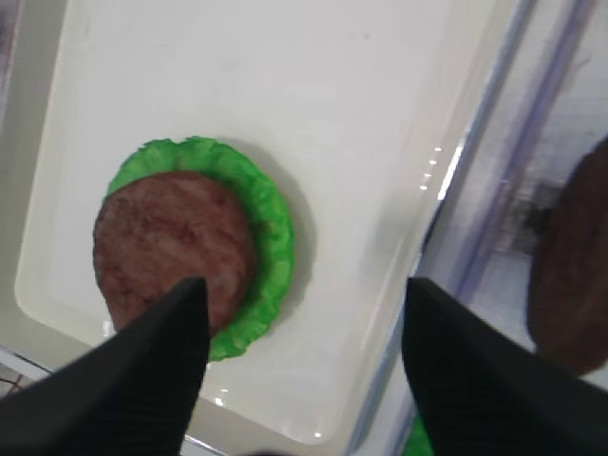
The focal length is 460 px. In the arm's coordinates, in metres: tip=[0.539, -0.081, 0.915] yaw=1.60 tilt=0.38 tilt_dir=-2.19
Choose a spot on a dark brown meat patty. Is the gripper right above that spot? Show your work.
Dark brown meat patty: at (172, 227)
Where the gripper would land: (377, 226)
Offset right in the picture: about -0.092 m
Offset up in the picture: about 0.001 m
Picture right, in the arm's axes = (cos(yaw), sin(yaw)) = (cos(1.60), sin(1.60)) = (-0.029, 1.000)
Picture up, in the arm's axes = (-sin(yaw), cos(yaw)) = (-1.000, -0.029)
Move = offset right * picture right + offset up * picture up = -0.092 * (-0.029, 1.000) + 0.001 * (-1.000, -0.029) = (0.002, -0.092) m
Target = tip + move = (0.539, -0.081) + (0.002, -0.092) = (0.541, -0.173) m
Distance to move = sqrt(0.002^2 + (-0.092)^2) = 0.092 m
Lined up (within 0.02 m)? 0.092 >= 0.02, so no
